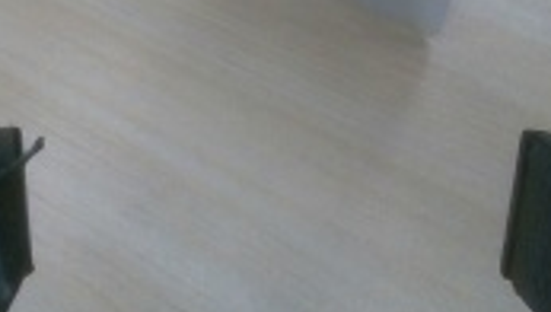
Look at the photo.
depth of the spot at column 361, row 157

Around 6.5 inches

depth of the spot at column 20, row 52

Around 7.0 inches

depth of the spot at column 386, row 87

Around 7.0 inches

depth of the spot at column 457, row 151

Around 6.6 inches

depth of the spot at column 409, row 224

Around 6.2 inches

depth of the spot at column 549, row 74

Around 7.2 inches

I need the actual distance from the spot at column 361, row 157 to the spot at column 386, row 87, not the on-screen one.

Around 0.9 inches

